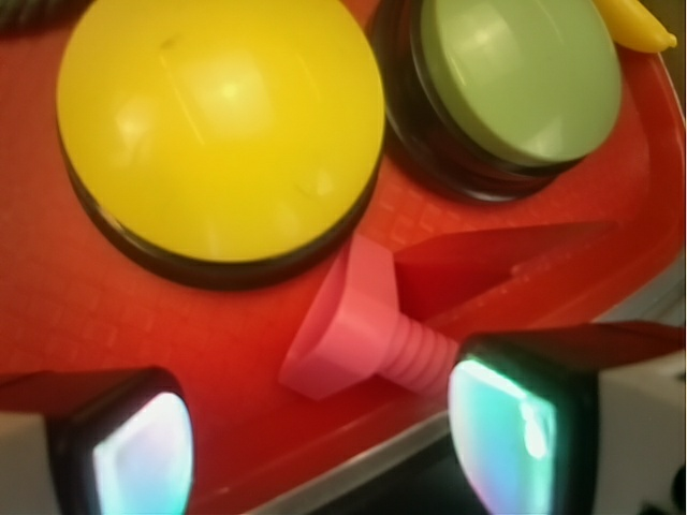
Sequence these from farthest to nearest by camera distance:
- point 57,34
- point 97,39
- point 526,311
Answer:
1. point 526,311
2. point 57,34
3. point 97,39

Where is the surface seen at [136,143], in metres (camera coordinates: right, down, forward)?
(-0.040, -0.025, 0.072)

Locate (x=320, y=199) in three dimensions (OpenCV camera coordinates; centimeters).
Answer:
(-0.1, -1.5, 8.4)

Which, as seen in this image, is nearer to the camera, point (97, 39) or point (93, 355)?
point (97, 39)

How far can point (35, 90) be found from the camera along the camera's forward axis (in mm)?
95

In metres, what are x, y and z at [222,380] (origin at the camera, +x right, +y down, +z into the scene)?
(-0.032, 0.036, 0.107)

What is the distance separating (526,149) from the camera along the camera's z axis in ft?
0.31

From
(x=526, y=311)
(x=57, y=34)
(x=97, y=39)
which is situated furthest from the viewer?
(x=526, y=311)

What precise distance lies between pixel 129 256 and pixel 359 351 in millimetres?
69

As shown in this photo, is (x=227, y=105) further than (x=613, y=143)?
No

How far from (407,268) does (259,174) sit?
4.6 cm

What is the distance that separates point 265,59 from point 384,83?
0.04 meters

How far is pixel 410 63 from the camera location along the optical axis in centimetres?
9.5

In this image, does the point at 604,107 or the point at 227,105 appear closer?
the point at 227,105

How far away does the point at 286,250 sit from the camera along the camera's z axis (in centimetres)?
8.3

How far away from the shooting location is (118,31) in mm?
70

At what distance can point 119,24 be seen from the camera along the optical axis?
0.07 metres

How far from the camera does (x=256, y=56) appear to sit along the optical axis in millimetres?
77

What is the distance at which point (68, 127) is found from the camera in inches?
2.71

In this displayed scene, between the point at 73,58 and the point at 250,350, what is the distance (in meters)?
0.09

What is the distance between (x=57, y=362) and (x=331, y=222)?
8.8 centimetres

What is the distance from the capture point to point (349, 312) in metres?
0.07

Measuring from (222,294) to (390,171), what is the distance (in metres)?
0.07
